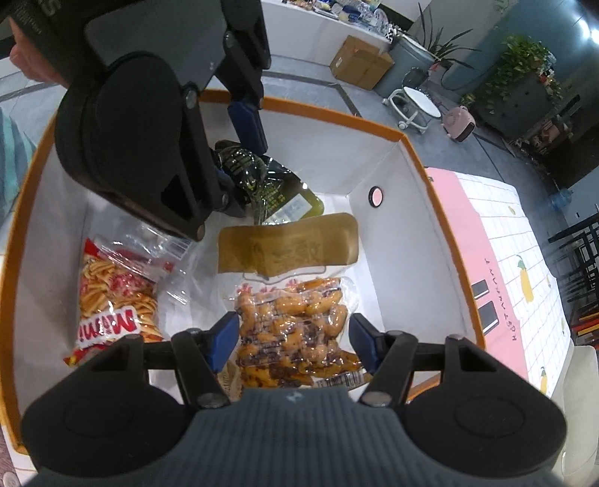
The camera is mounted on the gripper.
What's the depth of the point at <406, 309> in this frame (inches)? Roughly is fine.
10 inches
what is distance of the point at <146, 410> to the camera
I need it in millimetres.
48 millimetres
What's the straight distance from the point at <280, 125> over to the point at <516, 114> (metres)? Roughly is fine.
3.43 metres
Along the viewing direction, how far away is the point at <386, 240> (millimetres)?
281 millimetres
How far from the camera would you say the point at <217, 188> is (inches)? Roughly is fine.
5 inches
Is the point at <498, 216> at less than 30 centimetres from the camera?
no
